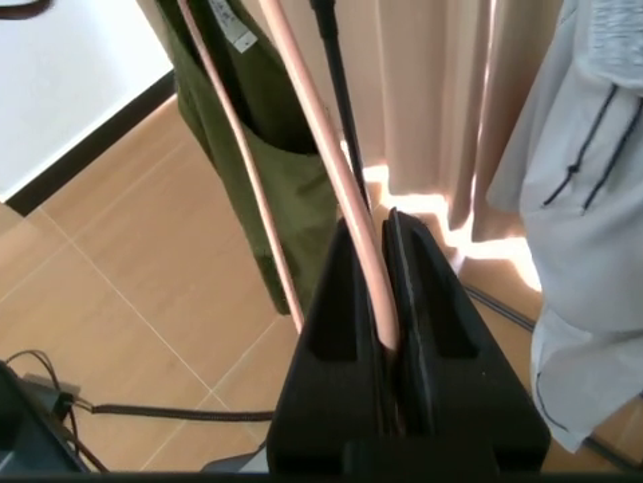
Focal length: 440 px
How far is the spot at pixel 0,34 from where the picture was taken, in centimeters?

147.4 cm.

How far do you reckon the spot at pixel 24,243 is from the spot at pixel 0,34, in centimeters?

72.5 cm.

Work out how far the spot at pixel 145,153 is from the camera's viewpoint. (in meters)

1.816 m.

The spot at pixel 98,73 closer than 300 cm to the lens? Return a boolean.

True

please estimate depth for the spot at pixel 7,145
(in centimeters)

165.8 cm.

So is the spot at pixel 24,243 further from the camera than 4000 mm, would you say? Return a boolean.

False

